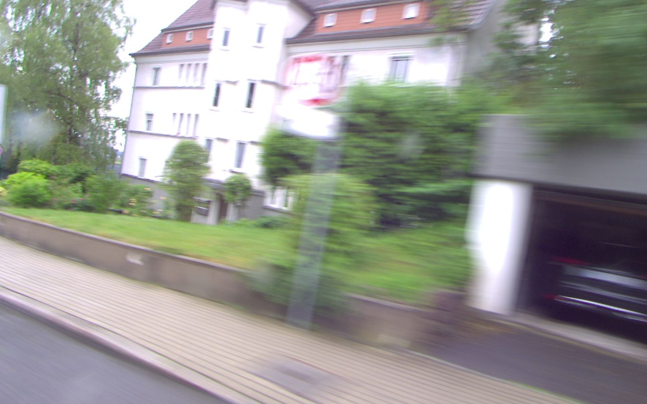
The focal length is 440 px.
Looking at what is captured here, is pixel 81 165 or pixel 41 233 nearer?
pixel 41 233

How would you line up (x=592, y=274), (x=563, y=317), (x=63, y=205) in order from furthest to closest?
1. (x=63, y=205)
2. (x=563, y=317)
3. (x=592, y=274)

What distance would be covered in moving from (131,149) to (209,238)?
2635 cm

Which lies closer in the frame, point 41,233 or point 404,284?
point 404,284

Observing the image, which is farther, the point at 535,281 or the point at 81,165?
the point at 81,165

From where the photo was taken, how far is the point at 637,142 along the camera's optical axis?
17.1 feet

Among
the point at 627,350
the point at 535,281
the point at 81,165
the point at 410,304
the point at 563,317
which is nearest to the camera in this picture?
the point at 410,304

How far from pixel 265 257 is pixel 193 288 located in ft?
4.46

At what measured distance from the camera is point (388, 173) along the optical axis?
8.50 metres

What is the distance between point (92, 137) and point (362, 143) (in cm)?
2949

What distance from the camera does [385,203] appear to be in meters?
8.73

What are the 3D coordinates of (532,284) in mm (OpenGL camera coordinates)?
(4096, -1550, -8301)

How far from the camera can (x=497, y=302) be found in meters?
6.15

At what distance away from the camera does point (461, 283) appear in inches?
233

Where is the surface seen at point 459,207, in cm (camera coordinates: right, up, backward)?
(226, -9, -718)

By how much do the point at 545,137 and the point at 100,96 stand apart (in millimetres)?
34627

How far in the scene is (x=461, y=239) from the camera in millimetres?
6579

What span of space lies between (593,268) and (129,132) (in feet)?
105

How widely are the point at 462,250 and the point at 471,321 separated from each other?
978 millimetres

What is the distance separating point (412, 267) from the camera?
617 centimetres

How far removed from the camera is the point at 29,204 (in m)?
14.7

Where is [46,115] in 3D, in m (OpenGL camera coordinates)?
(-17.41, 5.18, -30.12)

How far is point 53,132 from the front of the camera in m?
29.9
